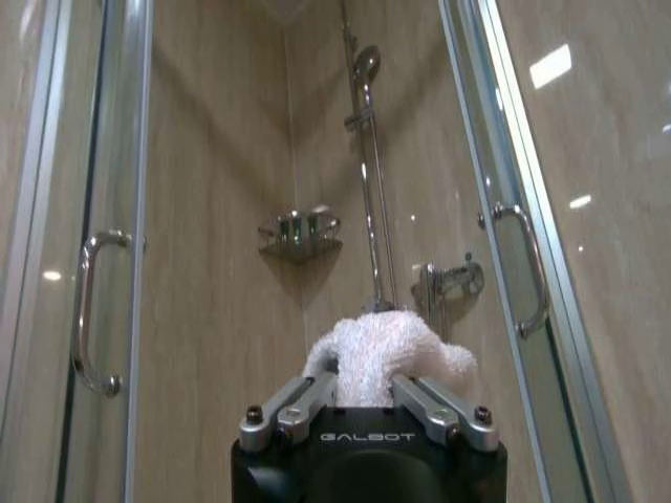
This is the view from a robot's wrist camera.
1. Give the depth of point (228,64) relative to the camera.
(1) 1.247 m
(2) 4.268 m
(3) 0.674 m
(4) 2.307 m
1
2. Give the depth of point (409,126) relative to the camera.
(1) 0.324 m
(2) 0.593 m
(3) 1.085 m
3
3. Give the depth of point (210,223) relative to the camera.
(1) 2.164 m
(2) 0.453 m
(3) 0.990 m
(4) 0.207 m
3
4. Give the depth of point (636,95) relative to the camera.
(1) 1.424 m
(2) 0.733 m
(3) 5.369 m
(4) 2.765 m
2
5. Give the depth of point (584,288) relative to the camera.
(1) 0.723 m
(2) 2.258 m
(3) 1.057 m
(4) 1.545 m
1
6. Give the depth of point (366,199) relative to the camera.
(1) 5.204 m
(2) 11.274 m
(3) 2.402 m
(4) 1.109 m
4
